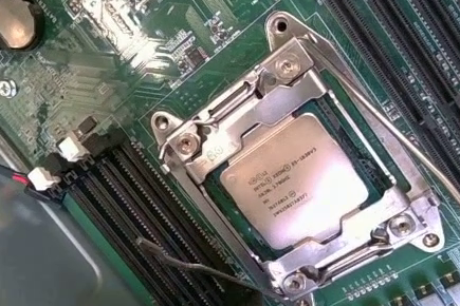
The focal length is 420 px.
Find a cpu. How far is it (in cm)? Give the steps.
Location: (296, 191)
Endpoints: (258, 140), (335, 232)
Span in pixels = sqrt((335 - 258)^2 + (232 - 140)^2) = 120 px
Real span: about 4.5 cm
Depth = focal length * real span / span in pixels = 420 * 4.5 / 120 = 15.8 cm
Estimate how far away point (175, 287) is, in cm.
18.5
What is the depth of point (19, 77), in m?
0.174
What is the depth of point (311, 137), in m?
0.144
